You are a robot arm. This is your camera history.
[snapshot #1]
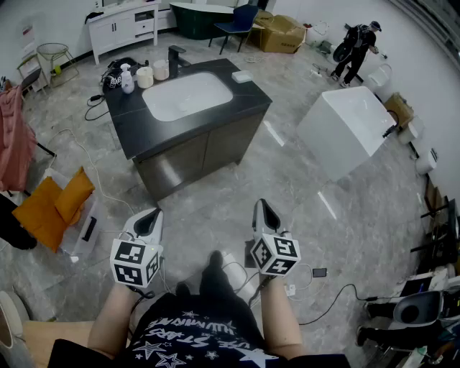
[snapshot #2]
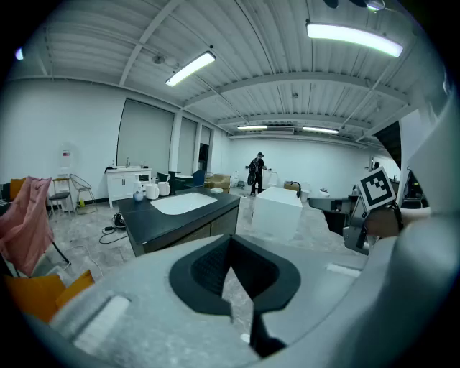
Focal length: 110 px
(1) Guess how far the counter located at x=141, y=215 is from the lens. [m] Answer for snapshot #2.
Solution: Estimated at 0.43 meters.
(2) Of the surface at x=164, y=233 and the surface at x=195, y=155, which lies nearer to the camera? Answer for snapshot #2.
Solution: The surface at x=164, y=233 is the nearer one.
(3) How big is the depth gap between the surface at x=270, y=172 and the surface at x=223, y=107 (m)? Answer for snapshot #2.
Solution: by 1.34 meters
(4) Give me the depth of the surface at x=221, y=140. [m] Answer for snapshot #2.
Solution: Approximately 5.05 meters.
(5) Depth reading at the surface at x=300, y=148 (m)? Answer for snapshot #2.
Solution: About 4.09 meters from the camera.
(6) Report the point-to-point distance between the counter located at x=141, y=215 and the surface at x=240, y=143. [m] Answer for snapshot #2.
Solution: It comes to 5.53 meters.
